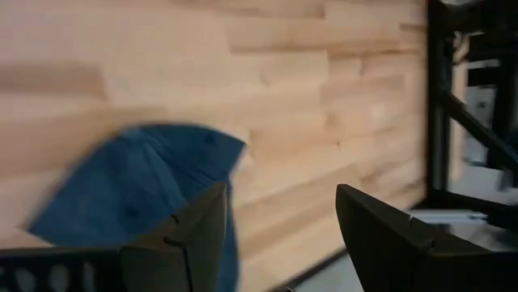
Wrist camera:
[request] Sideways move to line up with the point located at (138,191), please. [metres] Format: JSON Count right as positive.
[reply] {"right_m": -0.127}
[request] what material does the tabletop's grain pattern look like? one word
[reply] Wood
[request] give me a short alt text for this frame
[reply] Blurry wrist view of dark blue cloth on a table
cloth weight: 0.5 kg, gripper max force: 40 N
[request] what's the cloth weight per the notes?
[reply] The cloth weight is 0.5 kg.
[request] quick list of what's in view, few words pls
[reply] Dark blue cloth, wooden tabletop, black gripper fingers, dark frame at right
